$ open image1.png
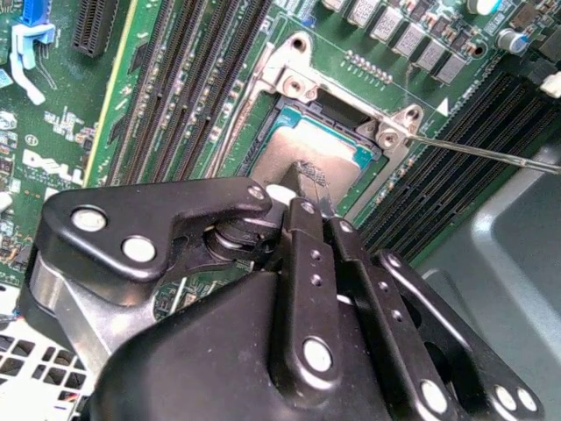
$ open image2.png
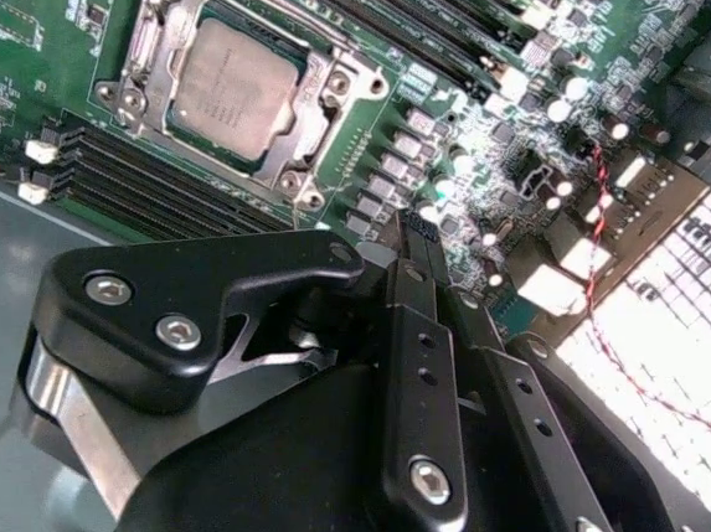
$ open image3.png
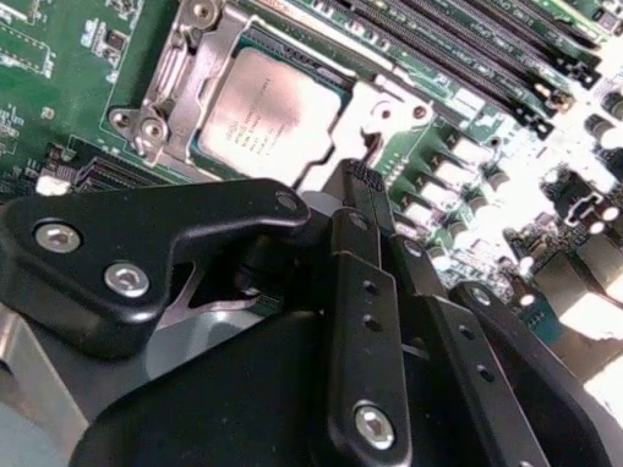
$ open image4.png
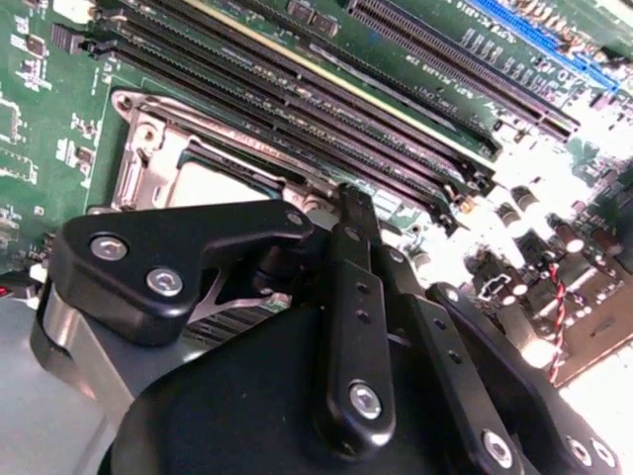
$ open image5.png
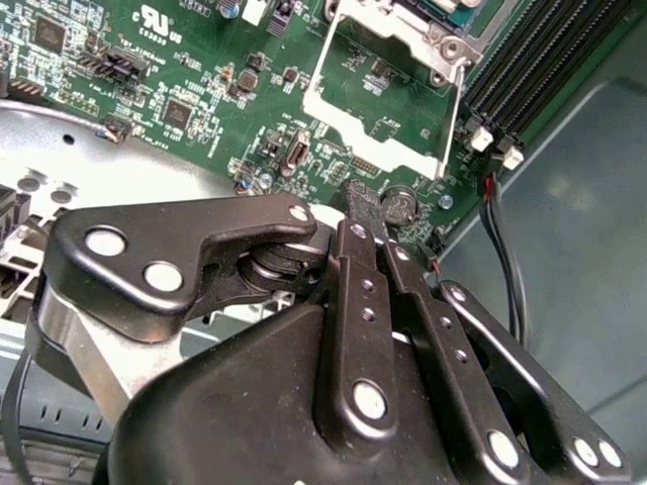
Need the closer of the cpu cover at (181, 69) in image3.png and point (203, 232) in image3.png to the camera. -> point (203, 232) in image3.png
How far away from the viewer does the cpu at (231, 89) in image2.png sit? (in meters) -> 0.190
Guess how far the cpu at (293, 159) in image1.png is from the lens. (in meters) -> 0.147
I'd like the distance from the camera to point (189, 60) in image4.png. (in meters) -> 0.131
